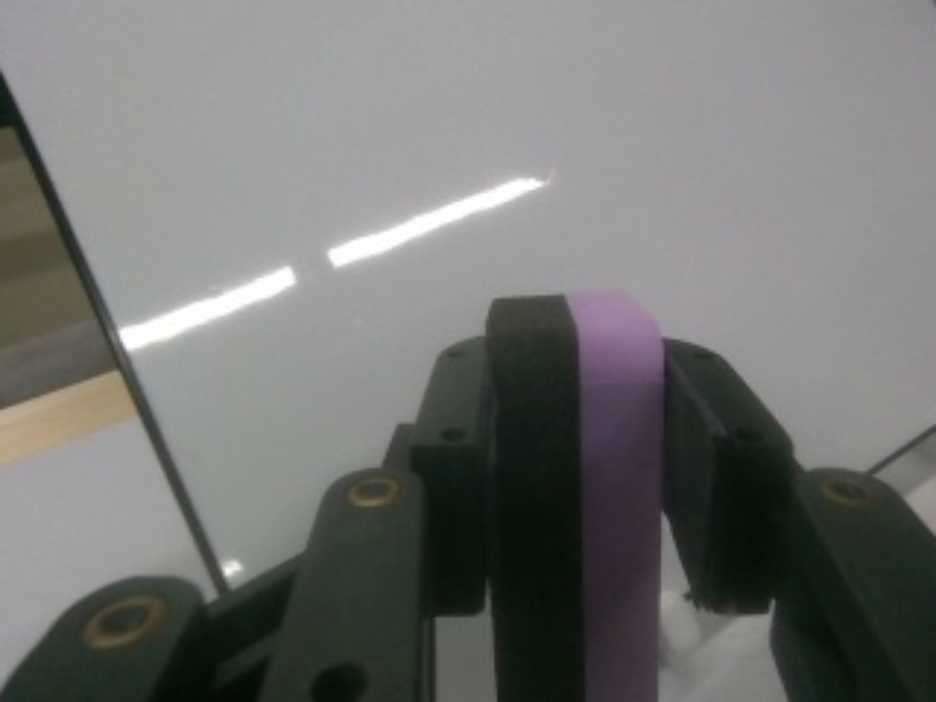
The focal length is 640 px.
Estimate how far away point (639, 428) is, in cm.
9.3
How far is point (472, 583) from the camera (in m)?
0.08
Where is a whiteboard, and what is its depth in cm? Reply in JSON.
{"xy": [340, 168], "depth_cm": 20.9}
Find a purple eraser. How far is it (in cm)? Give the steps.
Pixel: (615, 329)
Edge pixels: (583, 498), (659, 495)
Size in the image = sqrt((659 - 583)^2 + (498 - 495)^2) = 76 px
True size: about 1.1 cm
Depth = focal length * true size / size in the image = 640 * 1.1 / 76 = 9.3 cm
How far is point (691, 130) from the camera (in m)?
0.26
